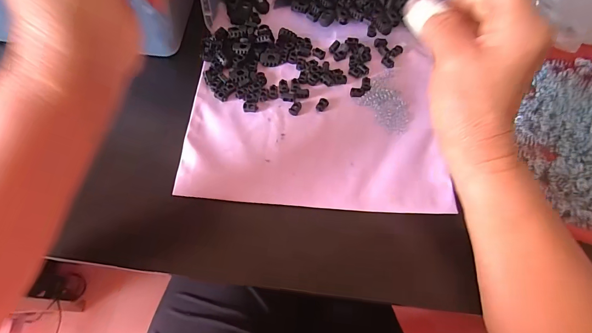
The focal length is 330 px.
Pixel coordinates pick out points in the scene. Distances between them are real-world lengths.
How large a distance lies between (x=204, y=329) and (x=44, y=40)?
0.326 m

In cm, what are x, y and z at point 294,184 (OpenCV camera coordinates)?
(-0.2, 1.7, 30.8)

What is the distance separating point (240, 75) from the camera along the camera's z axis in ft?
1.173

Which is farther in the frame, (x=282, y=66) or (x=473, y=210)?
(x=282, y=66)

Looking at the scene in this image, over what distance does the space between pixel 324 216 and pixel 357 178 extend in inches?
3.54

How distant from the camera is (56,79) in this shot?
16.8 cm

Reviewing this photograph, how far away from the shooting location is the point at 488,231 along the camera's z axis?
23.5cm

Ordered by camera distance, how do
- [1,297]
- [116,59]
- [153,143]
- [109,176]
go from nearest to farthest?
[116,59]
[1,297]
[109,176]
[153,143]

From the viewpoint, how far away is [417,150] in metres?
0.329

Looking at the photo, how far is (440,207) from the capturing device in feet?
0.997

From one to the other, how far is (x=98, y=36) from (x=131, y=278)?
39.86 inches

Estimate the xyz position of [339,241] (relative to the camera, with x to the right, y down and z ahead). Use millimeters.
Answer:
(51, 88, 386)

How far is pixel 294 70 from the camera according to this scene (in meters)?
0.366

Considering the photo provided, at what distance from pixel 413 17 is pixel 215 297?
0.342 metres

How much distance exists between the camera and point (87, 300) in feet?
3.092

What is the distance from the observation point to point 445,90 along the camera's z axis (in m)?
0.214

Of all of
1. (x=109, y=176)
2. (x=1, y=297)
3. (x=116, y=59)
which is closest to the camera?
(x=116, y=59)

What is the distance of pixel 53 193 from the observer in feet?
0.679

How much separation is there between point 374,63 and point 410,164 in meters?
0.129

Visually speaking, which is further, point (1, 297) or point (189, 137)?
point (189, 137)

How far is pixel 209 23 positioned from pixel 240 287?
30.7 cm

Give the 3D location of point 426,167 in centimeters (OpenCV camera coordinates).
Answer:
(12.8, 0.1, 32.2)

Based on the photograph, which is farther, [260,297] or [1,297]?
[260,297]
